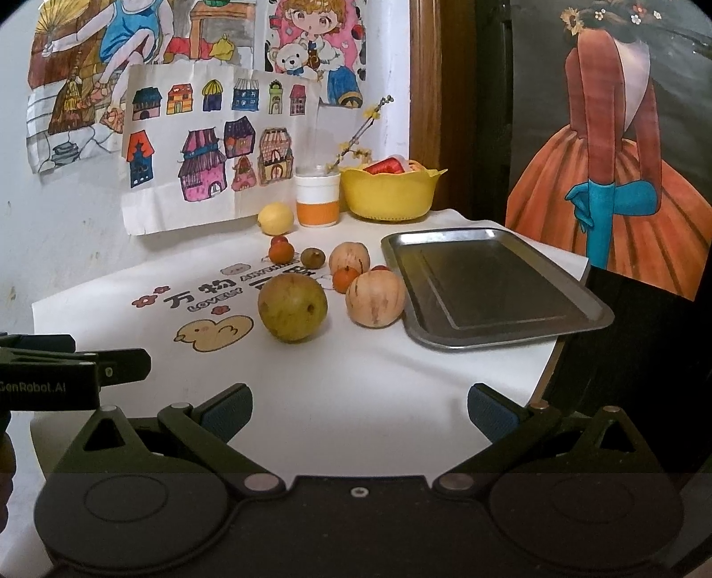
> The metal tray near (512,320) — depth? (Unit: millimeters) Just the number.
281
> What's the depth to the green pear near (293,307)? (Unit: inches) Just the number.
9.0
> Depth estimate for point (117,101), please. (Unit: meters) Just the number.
0.294
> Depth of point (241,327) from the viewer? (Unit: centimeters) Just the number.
27.4
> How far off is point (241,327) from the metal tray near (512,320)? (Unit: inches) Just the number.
9.5
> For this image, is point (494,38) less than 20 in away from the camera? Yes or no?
No
